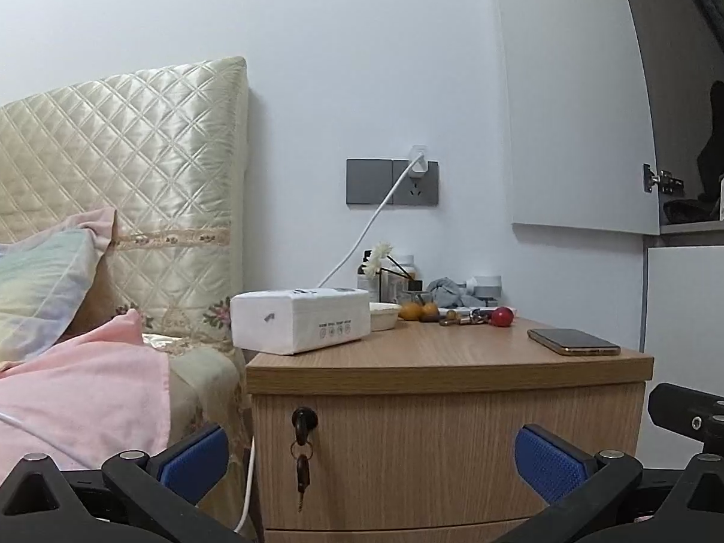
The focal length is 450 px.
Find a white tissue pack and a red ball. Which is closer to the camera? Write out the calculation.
White tissue pack: pixel (268, 320), depth ~ 41.3 cm
Red ball: pixel (501, 318), depth ~ 62.2 cm
Depths: 41.3 < 62.2
Answer: white tissue pack
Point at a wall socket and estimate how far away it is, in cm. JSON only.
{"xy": [371, 180], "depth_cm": 78.5}
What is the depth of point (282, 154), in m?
0.77
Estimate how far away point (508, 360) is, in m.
0.40
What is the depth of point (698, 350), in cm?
66.2
